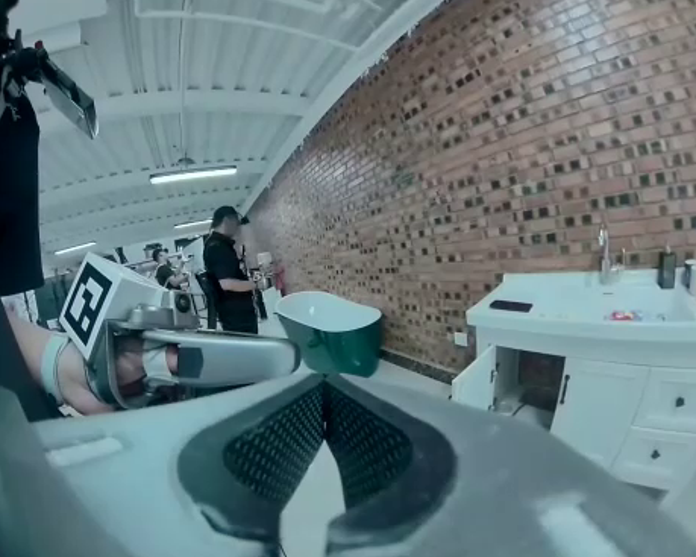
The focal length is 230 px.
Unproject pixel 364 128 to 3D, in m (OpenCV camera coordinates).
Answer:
(0.151, -1.187, 1.618)

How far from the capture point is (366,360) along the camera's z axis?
1.871m

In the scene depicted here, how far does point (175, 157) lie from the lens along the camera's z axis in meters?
2.471

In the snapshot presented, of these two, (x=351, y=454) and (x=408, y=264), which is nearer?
(x=351, y=454)

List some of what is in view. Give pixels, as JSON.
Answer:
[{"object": "cabinet", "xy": [604, 392]}]

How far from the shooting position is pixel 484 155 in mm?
1038

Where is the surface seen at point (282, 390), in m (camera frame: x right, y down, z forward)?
(-0.028, 0.050, 0.094)

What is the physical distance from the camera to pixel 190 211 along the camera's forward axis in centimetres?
470.4

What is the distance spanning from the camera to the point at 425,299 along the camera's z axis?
162.8 cm

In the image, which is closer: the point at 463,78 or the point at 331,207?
the point at 463,78

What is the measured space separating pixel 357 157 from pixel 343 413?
2.000 meters

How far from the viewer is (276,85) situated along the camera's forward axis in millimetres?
1836

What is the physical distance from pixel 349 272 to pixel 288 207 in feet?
4.814

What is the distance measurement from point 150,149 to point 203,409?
11.776 ft

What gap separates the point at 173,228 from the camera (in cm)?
479.5

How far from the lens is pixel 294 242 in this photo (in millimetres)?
3135

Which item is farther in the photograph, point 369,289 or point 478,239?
point 369,289

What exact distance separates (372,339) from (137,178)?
12.719ft
